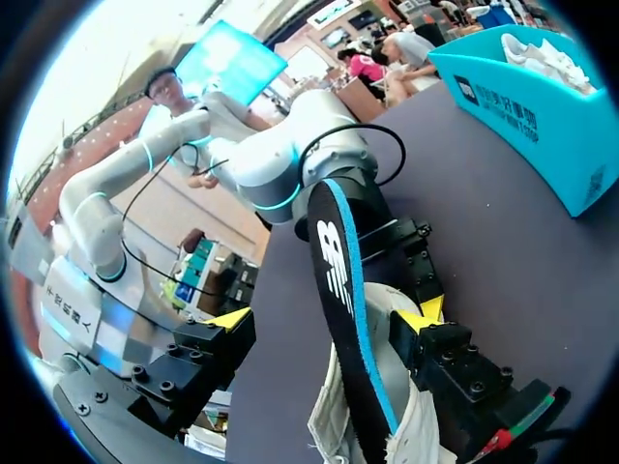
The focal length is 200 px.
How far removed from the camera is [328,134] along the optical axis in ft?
0.703

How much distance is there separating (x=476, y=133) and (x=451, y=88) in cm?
12.7

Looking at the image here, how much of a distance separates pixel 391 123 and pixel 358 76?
2702mm

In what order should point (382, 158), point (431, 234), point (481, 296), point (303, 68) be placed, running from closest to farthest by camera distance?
point (481, 296) < point (431, 234) < point (382, 158) < point (303, 68)

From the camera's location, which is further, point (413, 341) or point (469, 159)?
point (469, 159)

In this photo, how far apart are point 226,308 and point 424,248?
77.04 inches

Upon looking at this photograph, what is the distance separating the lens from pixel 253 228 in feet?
10.356

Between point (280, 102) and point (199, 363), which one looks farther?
point (280, 102)

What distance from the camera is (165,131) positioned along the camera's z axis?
35.3 centimetres

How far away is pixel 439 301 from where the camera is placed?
0.142 m

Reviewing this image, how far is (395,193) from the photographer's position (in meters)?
0.330

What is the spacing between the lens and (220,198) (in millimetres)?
2883

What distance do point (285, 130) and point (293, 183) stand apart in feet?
0.285

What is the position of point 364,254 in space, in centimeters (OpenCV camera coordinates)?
(4.0, 1.7, 19.7)

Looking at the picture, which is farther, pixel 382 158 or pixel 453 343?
pixel 382 158

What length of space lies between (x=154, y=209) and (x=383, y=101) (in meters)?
3.640

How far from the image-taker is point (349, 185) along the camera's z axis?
0.183m

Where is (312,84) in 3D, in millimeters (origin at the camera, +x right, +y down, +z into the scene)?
(-251, -3795, 4000)

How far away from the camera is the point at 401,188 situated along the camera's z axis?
325mm

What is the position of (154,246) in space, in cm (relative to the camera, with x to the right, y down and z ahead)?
(-219.2, 10.6, 197.6)

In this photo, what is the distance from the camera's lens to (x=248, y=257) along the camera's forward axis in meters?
2.085

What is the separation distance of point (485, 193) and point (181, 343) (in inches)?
12.63

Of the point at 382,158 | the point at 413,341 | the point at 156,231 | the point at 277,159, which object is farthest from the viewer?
the point at 156,231
